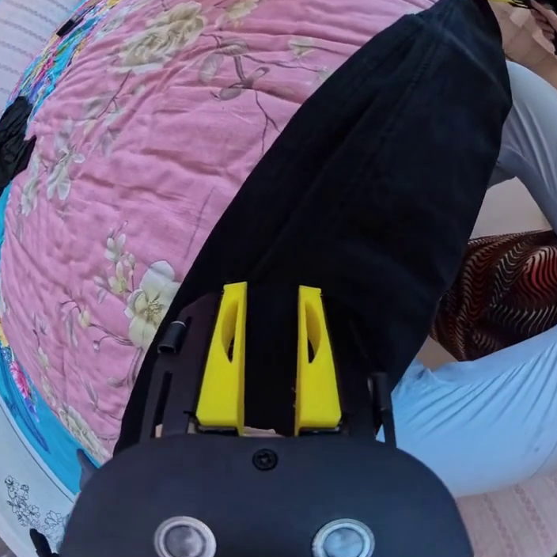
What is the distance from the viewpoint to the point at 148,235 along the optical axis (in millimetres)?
196

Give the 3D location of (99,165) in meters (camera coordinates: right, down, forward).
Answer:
(-0.233, -0.149, 0.214)

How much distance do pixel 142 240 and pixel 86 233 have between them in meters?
0.108

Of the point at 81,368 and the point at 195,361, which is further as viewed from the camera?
the point at 81,368

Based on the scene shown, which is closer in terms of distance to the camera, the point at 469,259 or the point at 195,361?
the point at 195,361

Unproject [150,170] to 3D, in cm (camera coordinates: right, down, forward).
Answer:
(-13.5, -11.5, 19.9)

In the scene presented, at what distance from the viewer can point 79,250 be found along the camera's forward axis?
21.8 cm

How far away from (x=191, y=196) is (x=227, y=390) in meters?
0.178

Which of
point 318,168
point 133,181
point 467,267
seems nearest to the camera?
point 318,168

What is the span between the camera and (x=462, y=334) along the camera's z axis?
1.250 ft

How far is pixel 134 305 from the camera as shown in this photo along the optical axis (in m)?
0.201

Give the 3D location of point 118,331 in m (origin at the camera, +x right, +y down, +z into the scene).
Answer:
(-0.179, 0.058, 0.207)

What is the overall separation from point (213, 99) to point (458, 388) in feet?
1.402

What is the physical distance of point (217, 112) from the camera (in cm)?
18.2

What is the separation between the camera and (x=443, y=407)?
0.626 ft

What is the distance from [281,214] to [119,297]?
0.190m

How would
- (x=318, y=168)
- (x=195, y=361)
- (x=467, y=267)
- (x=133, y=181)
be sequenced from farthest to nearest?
(x=467, y=267)
(x=133, y=181)
(x=318, y=168)
(x=195, y=361)

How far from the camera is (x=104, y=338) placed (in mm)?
212

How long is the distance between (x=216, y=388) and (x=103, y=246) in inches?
9.49

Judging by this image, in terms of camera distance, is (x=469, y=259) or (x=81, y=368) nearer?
(x=81, y=368)

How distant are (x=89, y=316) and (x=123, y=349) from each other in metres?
0.070

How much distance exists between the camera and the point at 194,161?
7.41 inches

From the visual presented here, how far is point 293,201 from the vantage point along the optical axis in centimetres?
15.9
